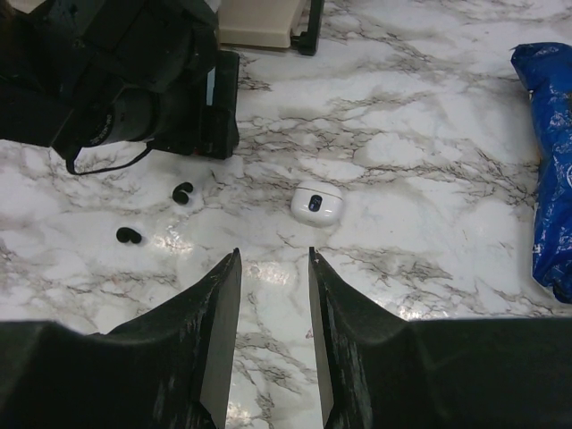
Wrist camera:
[request] Can I get the width of the charging case, in inches? Digits only.
[reply] 2.1
[request] Along the viewing direction, how far away is the charging case, in inches? Digits only.
[reply] 14.4
